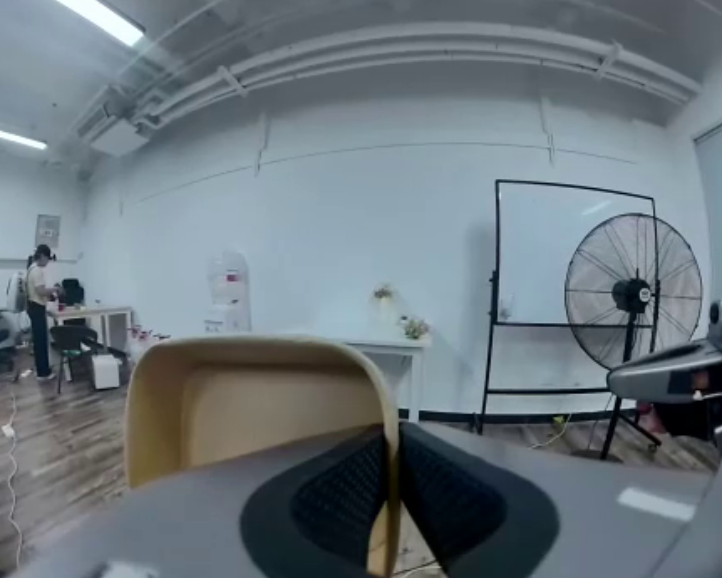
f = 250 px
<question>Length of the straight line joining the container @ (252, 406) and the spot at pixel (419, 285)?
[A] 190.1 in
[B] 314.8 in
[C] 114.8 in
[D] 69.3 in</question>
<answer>[D] 69.3 in</answer>
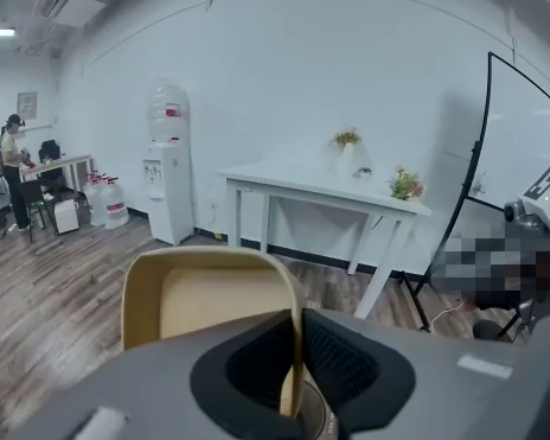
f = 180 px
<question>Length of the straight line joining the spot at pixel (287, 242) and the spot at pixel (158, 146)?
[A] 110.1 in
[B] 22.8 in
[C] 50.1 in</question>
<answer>[C] 50.1 in</answer>
